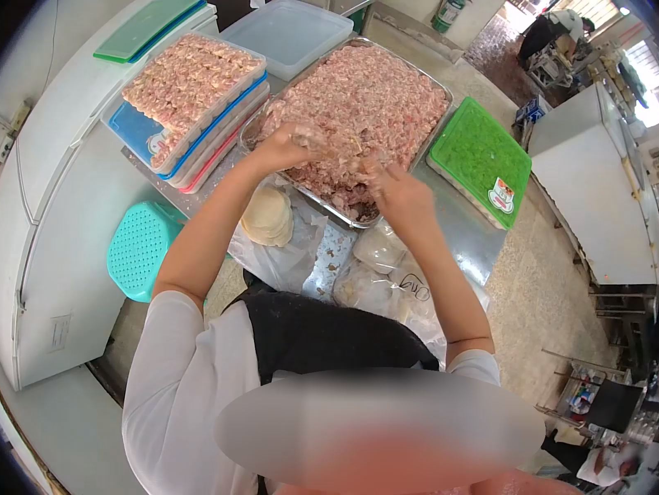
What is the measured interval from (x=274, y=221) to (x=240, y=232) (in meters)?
0.097

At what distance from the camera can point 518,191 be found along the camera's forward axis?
1.817ft

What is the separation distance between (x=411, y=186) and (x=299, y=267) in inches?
10.97

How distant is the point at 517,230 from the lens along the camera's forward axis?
1466 mm

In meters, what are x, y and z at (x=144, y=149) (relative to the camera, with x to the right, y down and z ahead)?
(-0.364, -0.190, 0.372)

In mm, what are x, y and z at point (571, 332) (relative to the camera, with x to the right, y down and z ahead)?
(2308, 818, 1486)

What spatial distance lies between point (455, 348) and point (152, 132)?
2.256 ft

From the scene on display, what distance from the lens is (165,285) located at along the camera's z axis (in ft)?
0.914

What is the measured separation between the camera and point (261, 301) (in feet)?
0.894

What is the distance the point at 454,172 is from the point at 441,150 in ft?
0.206

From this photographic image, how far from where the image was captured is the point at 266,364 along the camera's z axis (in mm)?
199

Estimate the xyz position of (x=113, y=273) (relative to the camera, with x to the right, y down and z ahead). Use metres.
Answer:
(-0.789, 0.088, 0.668)

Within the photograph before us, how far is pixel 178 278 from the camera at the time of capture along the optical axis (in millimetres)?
280

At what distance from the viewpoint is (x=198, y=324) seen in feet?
0.840

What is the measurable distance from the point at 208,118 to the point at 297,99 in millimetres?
198

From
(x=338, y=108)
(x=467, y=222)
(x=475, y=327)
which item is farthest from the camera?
(x=467, y=222)

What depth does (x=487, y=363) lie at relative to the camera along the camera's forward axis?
10.66 inches

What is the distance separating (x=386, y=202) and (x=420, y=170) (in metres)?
0.302

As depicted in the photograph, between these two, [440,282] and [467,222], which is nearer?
[440,282]

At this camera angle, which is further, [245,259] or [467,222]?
[467,222]

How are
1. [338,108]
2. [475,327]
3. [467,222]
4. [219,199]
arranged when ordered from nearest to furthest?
[219,199] → [475,327] → [338,108] → [467,222]

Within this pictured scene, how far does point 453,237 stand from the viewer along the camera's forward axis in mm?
546

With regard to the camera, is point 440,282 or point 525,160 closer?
point 440,282
